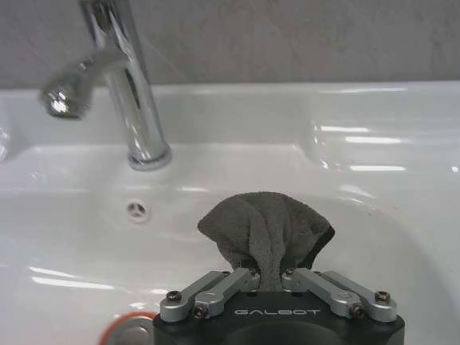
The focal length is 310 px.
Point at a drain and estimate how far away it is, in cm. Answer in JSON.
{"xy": [139, 214], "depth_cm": 33.1}
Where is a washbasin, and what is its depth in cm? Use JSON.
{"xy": [401, 162], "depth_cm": 33.2}
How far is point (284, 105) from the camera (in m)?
0.359
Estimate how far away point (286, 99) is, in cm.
35.7
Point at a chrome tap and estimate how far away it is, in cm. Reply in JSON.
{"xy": [117, 59], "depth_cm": 27.3}
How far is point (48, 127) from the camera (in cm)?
38.3
